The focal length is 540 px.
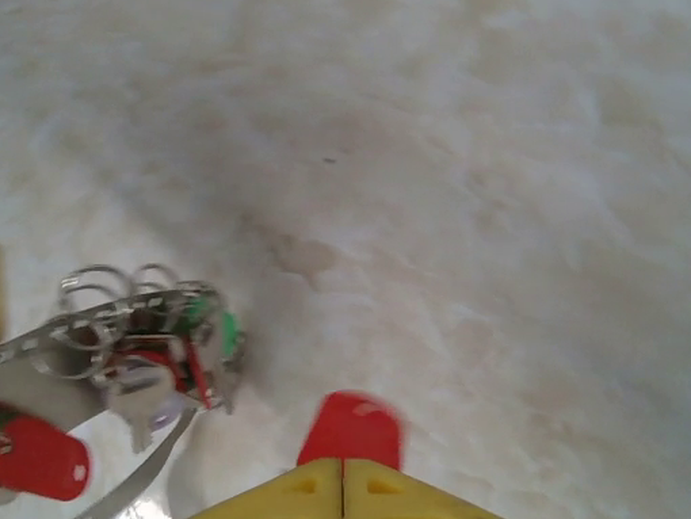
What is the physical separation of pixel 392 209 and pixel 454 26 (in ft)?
0.473

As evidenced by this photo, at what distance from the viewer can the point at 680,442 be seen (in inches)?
8.81

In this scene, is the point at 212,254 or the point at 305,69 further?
the point at 305,69

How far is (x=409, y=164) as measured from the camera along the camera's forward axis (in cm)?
32.4

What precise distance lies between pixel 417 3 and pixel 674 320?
0.269 meters

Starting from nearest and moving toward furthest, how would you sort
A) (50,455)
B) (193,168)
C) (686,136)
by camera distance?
1. (50,455)
2. (686,136)
3. (193,168)

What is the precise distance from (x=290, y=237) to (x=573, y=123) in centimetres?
17.6

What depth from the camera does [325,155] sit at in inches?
13.55

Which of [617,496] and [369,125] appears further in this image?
[369,125]

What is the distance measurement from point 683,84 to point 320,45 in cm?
23.2

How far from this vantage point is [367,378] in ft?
0.893

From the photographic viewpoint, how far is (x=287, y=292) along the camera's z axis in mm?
307

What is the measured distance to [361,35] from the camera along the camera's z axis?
15.09 inches

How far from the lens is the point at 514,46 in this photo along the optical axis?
1.126 ft

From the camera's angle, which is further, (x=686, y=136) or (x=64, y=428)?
(x=686, y=136)

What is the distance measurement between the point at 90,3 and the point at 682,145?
49.8 centimetres

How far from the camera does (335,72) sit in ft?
1.228

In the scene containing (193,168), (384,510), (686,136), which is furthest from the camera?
(193,168)

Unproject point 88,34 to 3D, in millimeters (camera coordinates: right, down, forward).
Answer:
(-227, -199, 476)

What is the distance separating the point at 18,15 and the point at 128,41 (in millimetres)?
161

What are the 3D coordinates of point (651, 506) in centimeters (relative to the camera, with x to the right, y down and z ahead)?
(12.8, 10.3, 21.6)

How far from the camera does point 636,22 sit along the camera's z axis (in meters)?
0.327

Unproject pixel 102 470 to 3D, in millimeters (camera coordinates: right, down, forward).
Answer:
(-135, 117, 287)
